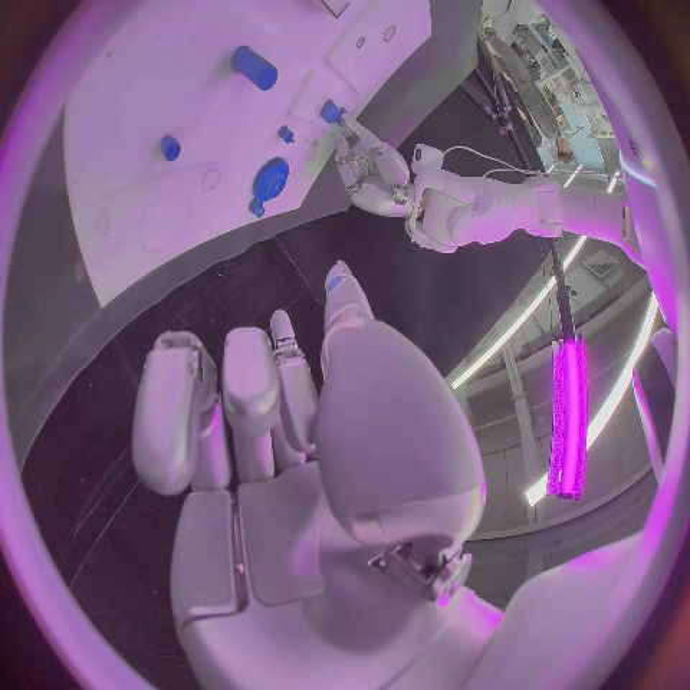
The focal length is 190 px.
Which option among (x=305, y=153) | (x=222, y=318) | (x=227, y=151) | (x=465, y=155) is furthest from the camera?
(x=222, y=318)

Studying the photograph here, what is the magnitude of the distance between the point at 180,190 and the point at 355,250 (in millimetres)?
869

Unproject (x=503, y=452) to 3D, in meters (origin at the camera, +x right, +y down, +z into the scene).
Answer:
(2.274, 1.190, 1.923)

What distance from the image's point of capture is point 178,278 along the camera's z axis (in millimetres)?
241

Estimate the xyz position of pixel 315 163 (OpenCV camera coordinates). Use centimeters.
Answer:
(-4.2, -27.2, 30.6)

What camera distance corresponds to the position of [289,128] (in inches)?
7.42

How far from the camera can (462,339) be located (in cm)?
105.0

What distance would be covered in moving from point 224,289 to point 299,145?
68.6 cm

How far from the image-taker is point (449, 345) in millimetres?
1086

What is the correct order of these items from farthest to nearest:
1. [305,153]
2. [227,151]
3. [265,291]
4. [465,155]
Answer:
[265,291]
[465,155]
[305,153]
[227,151]

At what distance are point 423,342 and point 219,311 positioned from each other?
1.087 m

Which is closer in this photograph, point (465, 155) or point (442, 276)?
point (465, 155)

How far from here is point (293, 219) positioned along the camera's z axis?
0.452 metres

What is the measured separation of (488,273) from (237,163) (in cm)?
117.1

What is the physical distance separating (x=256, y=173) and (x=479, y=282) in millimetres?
1124

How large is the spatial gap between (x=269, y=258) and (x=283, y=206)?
659mm

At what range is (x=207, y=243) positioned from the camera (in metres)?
0.253

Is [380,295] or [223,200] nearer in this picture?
[223,200]

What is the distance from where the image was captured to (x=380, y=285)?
99.4 centimetres

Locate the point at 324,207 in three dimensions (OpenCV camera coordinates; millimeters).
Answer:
(-43, -342, 553)

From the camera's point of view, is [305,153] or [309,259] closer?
[305,153]

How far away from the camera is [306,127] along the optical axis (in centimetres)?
20.7

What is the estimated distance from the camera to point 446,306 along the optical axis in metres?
0.985
